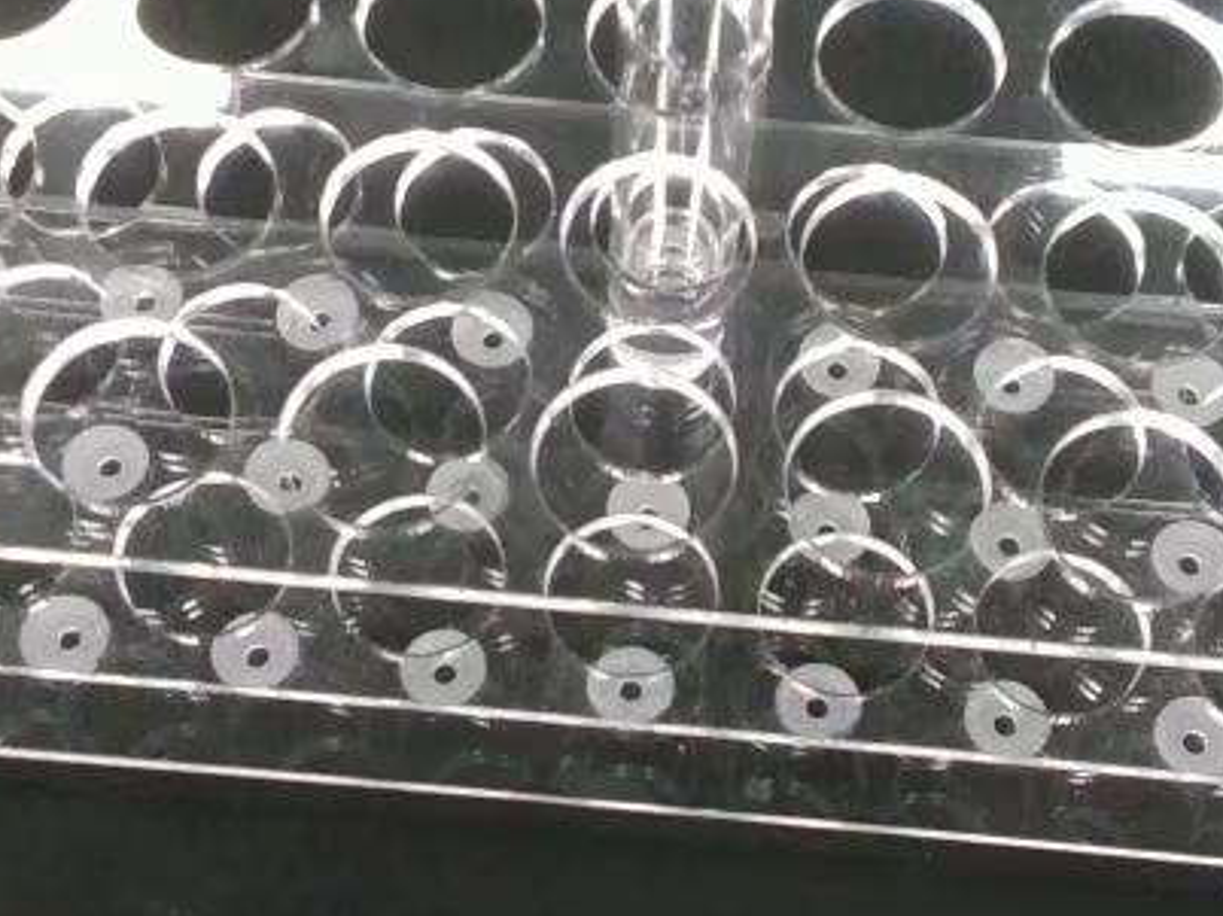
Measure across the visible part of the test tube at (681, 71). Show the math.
Real size ≈ 1.5 cm
Endpoints: (622, 64), (764, 81)
Size in the image = √((764 − 622)² + (81 − 64)²) = 143 px
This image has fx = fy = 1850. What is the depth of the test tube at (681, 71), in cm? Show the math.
Distance from the camera = focal length × real size ÷ size in the image = 1850 × 1.5 ÷ 143 = 19.4 cm
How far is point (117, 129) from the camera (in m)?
0.191
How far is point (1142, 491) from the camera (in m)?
0.215
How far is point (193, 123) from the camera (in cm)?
19.2
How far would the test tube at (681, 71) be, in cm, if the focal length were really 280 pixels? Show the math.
Distance from the camera = focal length × real size ÷ size in the image = 280 × 1.5 ÷ 143 = 2.9 cm
